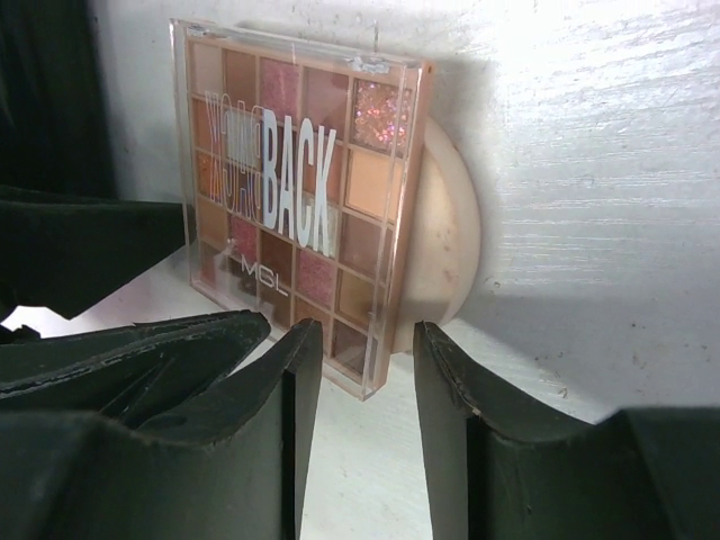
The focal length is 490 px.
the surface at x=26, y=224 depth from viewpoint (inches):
7.5
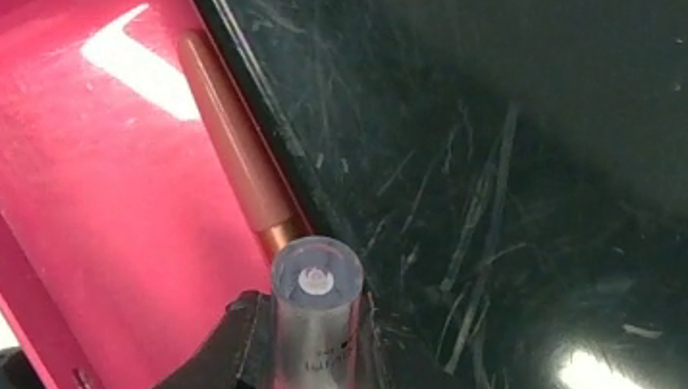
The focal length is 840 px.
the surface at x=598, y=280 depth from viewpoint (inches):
6.9
